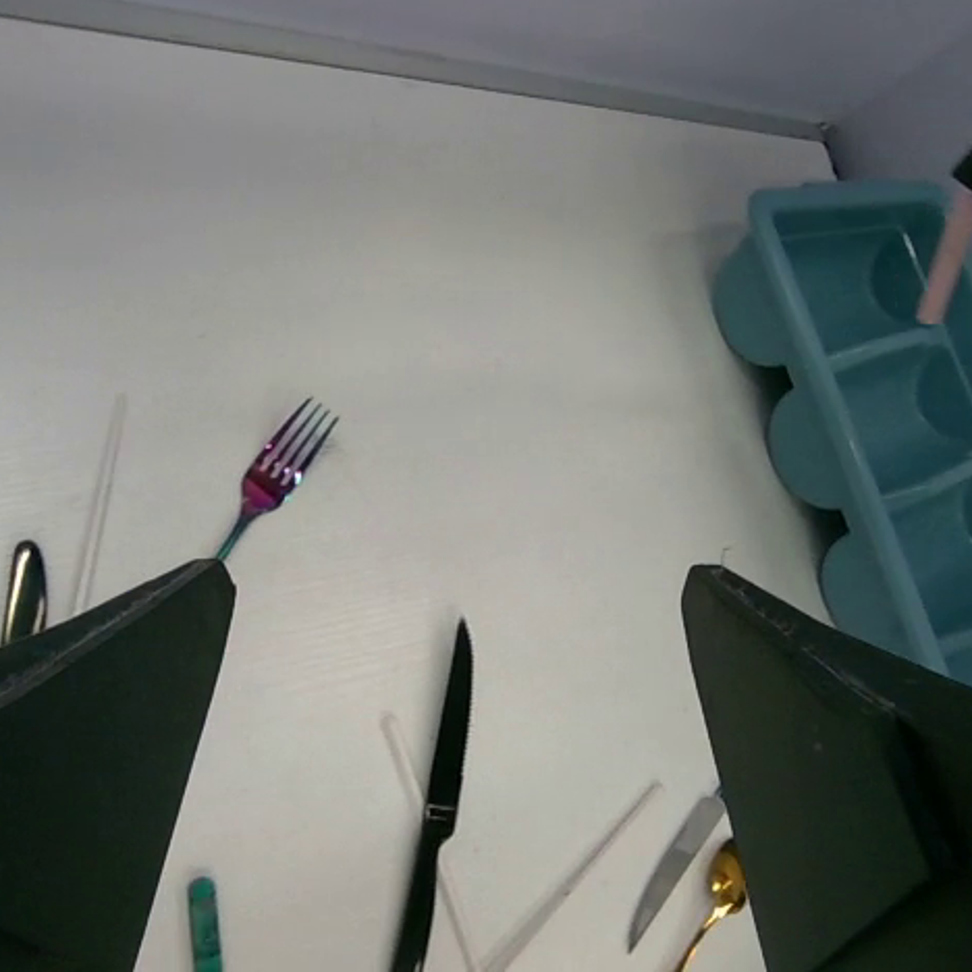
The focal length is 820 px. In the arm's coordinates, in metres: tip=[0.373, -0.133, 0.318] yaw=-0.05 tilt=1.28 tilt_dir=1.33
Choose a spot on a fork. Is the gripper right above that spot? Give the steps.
Fork: at (277, 472)
Where the gripper would land: (157, 697)
Error right in the image ≈ 0.046 m
Error up in the image ≈ 0.122 m
Image right, in the arm's axes = (cos(yaw), sin(yaw)) = (cos(-0.05), sin(-0.05)) = (0.999, -0.050)
Image up, in the arm's axes = (-sin(yaw), cos(yaw)) = (0.050, 0.999)
Move = error right × image right + error up × image up = 0.046 × (0.999, -0.050) + 0.122 × (0.050, 0.999) = (0.052, 0.120) m
Target = tip + move = (0.373, -0.133) + (0.052, 0.120) = (0.425, -0.013) m
Distance to move = √(0.052² + 0.120²) = 0.131 m
Lined up (within 0.02 m)? 0.131 ≥ 0.02, so no
